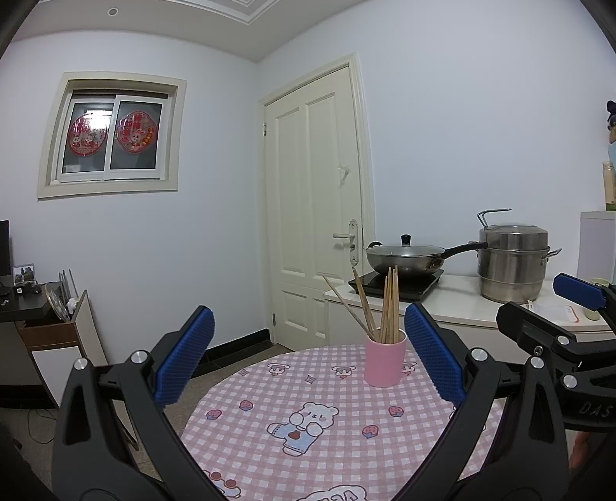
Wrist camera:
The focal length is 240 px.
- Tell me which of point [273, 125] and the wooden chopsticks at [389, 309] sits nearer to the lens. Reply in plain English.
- Measured from the camera, the closer of point [273, 125] and the wooden chopsticks at [389, 309] is the wooden chopsticks at [389, 309].
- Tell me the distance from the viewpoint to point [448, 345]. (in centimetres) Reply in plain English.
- The z-distance from the camera to point [448, 345] is 7.7cm.
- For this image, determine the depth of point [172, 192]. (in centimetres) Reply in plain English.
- Point [172, 192] appears at a camera distance of 137.8cm.
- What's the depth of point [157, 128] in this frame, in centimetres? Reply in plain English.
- The z-distance from the camera to point [157, 128] is 129.3cm.
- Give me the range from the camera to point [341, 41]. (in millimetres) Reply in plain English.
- Point [341, 41] has a depth from the camera of 1143mm.
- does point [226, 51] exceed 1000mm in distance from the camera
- yes
